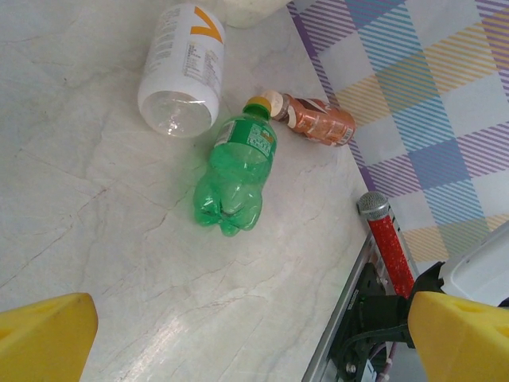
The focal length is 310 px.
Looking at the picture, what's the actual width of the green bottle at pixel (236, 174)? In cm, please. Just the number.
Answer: 5.9
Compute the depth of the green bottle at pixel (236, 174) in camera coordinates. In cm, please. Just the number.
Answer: 26.8
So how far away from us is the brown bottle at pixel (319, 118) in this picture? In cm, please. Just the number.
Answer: 42.9
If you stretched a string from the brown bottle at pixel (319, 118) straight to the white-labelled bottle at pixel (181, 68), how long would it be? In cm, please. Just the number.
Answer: 24.3
